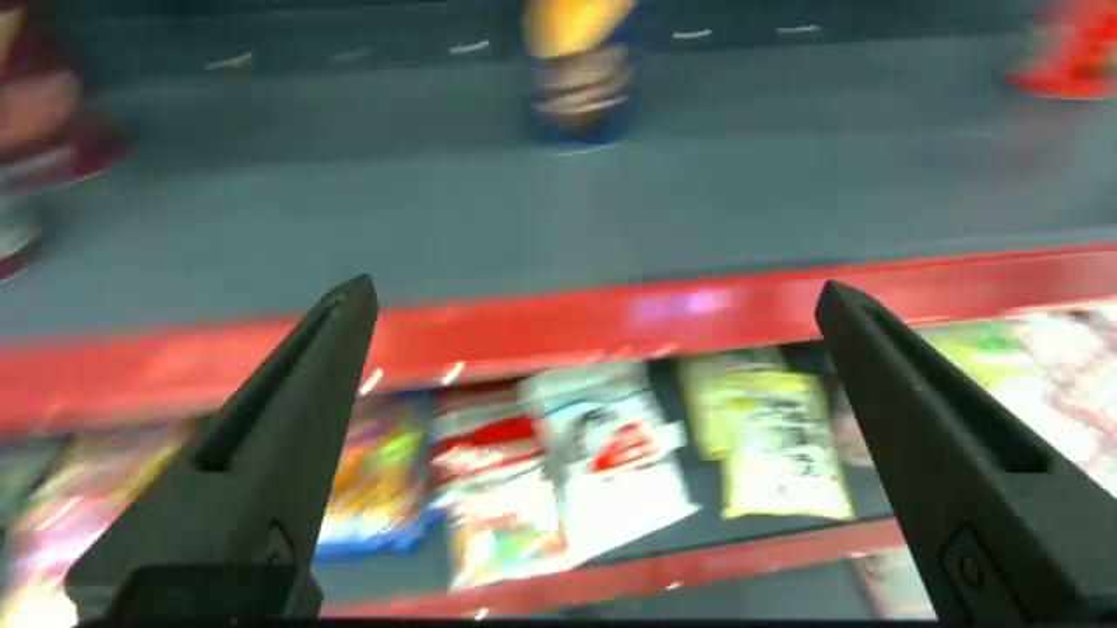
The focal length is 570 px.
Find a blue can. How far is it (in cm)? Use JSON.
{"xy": [580, 32], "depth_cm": 33.8}
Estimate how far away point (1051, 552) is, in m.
0.07
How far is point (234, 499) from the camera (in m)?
0.07
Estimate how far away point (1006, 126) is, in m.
0.42
